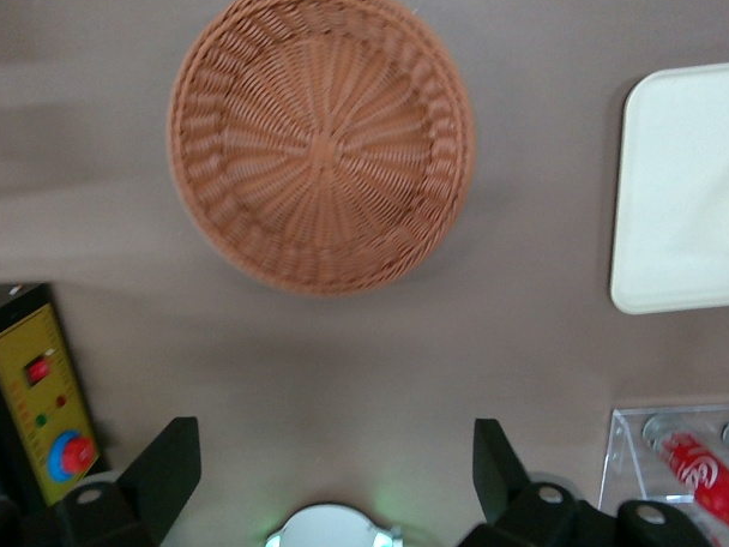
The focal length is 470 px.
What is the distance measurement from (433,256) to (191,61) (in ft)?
1.026

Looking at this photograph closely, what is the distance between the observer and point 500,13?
0.447 meters

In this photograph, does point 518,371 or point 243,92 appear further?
point 518,371

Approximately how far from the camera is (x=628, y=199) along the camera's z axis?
503 mm

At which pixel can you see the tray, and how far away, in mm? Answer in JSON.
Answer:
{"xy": [685, 210], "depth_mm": 506}

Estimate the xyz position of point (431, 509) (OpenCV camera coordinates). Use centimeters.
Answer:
(9.8, 34.6, 67.5)

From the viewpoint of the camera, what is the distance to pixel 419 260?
47.7 cm

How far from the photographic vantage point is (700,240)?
0.517 metres

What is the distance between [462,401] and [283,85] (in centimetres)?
43.5

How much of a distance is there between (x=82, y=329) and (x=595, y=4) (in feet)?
2.224

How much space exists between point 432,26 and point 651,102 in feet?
0.779

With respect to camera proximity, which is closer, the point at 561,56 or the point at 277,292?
the point at 561,56

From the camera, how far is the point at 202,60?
423 millimetres

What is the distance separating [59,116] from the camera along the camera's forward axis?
49.5cm

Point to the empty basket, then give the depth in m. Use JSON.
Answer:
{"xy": [320, 138], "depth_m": 0.481}

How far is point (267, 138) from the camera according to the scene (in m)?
0.484

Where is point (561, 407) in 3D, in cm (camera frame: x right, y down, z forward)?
(26.1, 17.7, 60.5)

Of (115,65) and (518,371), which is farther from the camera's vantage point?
(518,371)

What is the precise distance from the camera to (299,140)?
0.483 metres
